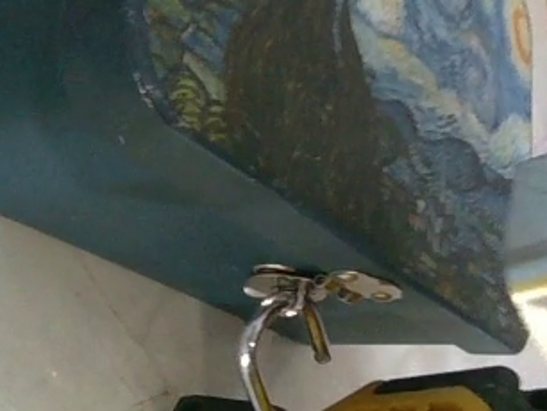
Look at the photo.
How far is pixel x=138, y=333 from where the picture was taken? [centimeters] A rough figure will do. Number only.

18

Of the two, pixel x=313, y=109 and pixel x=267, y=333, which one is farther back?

pixel x=267, y=333

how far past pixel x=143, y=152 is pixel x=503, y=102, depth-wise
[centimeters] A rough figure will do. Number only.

11

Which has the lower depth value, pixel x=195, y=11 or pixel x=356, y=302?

pixel x=195, y=11

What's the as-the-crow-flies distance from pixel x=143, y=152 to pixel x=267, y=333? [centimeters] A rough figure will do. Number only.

14

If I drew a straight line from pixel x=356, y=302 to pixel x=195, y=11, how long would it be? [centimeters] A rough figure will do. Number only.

9

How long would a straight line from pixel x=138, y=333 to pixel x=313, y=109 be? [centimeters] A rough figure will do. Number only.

9

